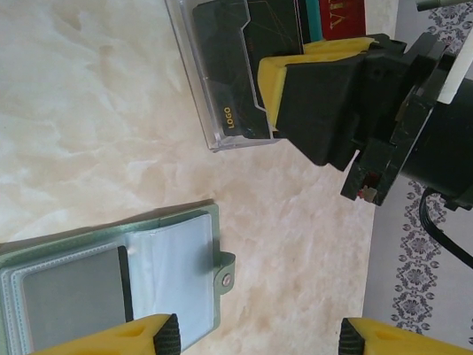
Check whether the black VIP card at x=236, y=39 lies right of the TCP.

no

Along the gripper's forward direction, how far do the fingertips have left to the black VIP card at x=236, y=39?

roughly 18.4cm

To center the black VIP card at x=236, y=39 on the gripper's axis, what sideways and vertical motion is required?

1.6cm to the left; 7.0cm up

